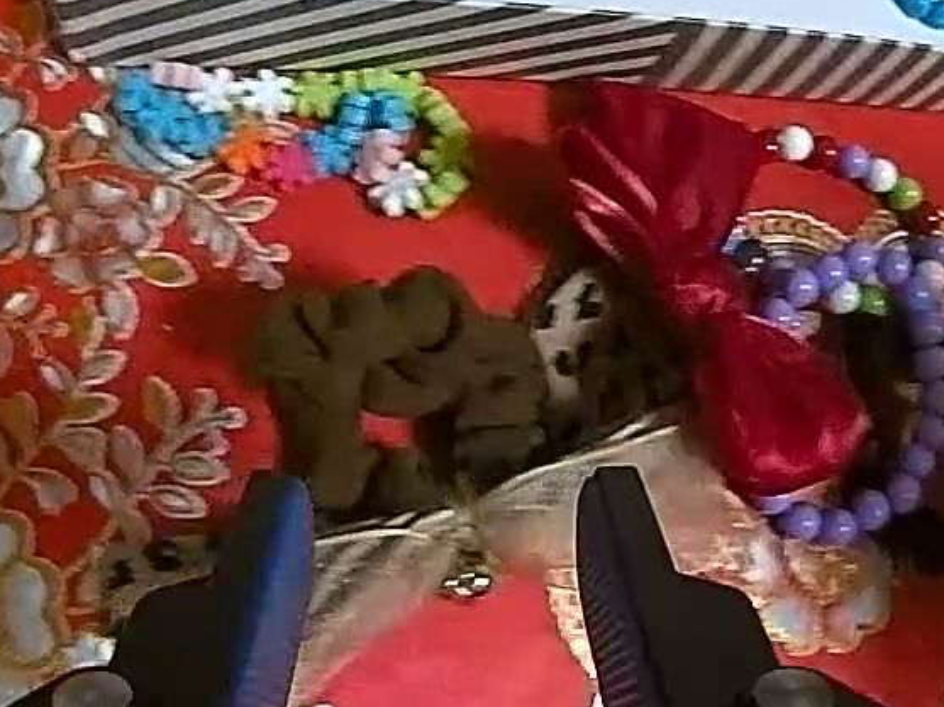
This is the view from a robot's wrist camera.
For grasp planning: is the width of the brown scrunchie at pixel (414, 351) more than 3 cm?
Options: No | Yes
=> Yes
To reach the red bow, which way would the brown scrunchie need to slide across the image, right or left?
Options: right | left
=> right
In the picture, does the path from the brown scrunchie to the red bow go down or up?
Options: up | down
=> up
